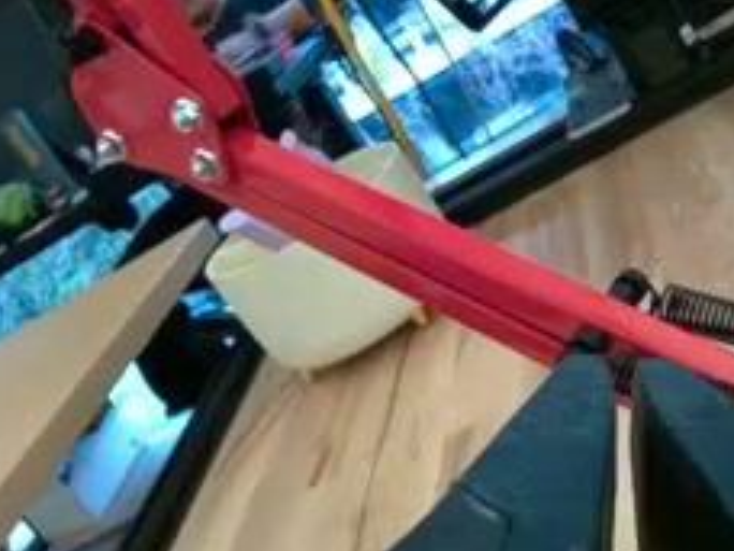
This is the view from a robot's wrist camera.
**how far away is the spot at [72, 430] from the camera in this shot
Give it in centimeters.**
Approximately 77.5 centimeters.

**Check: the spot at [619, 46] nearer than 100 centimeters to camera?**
Yes

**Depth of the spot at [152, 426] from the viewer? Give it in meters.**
The depth is 0.854 meters.

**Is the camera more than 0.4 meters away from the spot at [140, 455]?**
Yes

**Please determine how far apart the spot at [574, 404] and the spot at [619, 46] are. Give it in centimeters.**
Close to 68.1 centimeters.

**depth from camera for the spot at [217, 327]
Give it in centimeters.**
Approximately 95.6 centimeters.

